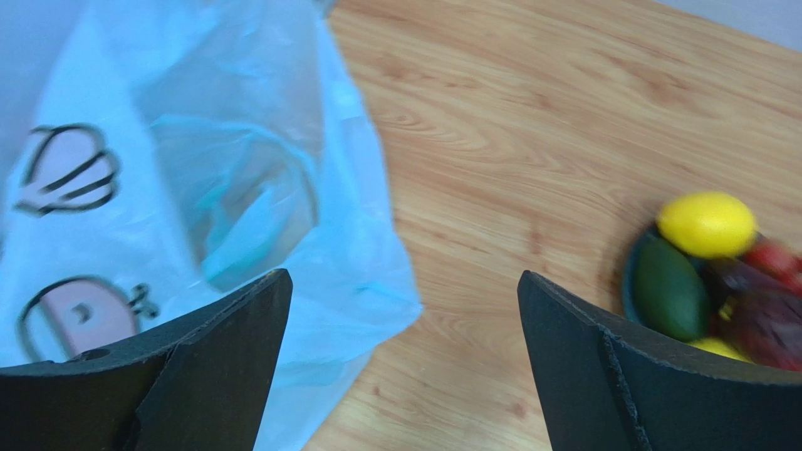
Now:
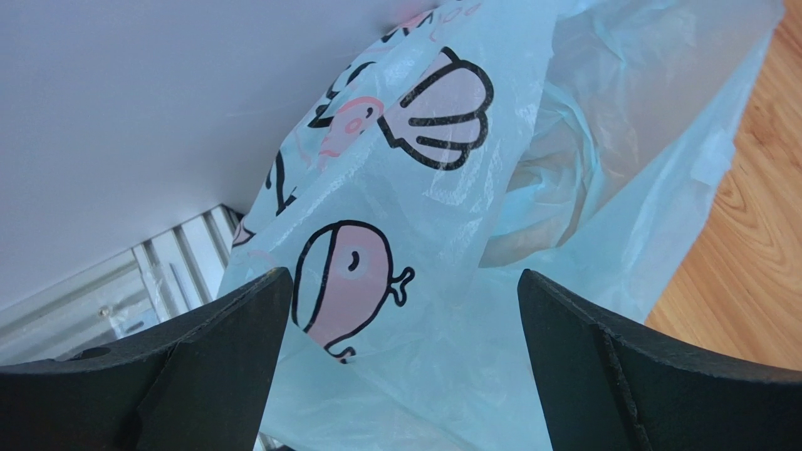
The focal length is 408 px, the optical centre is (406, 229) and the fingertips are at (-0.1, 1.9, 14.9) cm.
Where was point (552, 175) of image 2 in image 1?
[273, 181]
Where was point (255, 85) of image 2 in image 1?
out of view
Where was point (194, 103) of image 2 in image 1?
out of view
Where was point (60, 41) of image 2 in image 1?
out of view
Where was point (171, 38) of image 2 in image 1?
out of view
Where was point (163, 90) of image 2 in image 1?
out of view
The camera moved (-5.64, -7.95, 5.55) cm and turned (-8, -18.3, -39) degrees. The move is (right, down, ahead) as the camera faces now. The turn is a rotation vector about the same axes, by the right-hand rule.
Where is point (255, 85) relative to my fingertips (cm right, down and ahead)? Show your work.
Same point in image 1: out of view, so can't triangulate
Estimated depth ~ 25.3 cm
Right of the camera ~ -9.5 cm
Down from the camera ~ -9.0 cm
From the fingertips = (right, down, depth) - fingertips = (-9.5, -9.0, 25.3) - (-0.1, 1.9, 14.9) = (-9.4, -10.9, 10.4) cm
Would the fingertips close on that exact spot? no
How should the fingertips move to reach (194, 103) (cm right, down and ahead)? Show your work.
Same point in image 1: out of view, so can't triangulate
Estimated depth ~ 24.3 cm
Right of the camera ~ -12.8 cm
Down from the camera ~ -7.6 cm
From the fingertips = (right, down, depth) - fingertips = (-12.8, -7.6, 24.3) - (-0.1, 1.9, 14.9) = (-12.7, -9.5, 9.4) cm
Would the fingertips close on that exact spot? no
